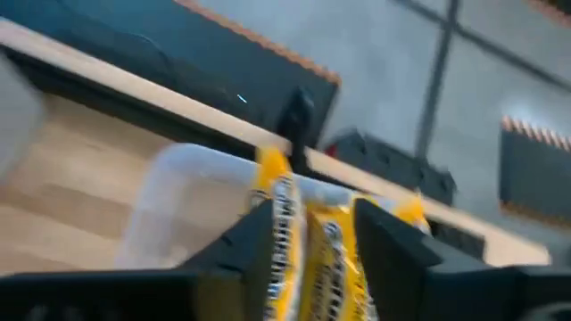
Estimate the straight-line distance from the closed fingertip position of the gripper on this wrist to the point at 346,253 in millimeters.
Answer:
90

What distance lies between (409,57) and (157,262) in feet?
5.085

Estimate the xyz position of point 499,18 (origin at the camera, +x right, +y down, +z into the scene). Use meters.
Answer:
(1.267, -0.867, 1.739)

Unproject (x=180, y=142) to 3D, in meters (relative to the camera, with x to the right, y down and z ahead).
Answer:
(-0.101, -0.017, 0.266)

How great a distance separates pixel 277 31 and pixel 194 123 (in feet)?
3.821

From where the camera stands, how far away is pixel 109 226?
0.241 m

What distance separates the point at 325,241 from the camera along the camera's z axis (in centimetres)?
19.3

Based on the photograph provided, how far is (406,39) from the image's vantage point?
1.494m

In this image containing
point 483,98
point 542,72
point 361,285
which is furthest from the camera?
point 542,72

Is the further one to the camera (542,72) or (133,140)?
(542,72)

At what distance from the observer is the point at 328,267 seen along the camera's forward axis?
19.0 centimetres

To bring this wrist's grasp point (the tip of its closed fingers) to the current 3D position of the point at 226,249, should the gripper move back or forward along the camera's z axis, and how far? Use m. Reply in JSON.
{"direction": "back", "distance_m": 0.043}

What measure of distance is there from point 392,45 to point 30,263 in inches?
62.08

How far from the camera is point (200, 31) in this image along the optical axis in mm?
305

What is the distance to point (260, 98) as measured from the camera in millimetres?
302

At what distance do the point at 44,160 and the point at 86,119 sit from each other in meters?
0.047

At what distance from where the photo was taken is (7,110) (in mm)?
225

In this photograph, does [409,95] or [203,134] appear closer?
[203,134]

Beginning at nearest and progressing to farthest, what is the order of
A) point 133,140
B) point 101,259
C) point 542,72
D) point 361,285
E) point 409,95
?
point 361,285 < point 101,259 < point 133,140 < point 409,95 < point 542,72

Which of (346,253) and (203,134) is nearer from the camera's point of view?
(346,253)

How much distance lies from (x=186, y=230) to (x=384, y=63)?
140.2 centimetres

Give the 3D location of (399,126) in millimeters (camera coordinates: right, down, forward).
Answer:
(514, -164, 1366)

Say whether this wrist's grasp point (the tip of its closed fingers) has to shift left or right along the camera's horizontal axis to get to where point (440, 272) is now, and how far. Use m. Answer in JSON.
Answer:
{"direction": "right", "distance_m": 0.019}

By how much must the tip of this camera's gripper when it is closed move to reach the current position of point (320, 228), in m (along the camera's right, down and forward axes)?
(0.010, 0.027, 0.086)

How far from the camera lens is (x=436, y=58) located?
152.1 cm

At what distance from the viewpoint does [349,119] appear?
51.06 inches

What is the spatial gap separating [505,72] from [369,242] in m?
2.050
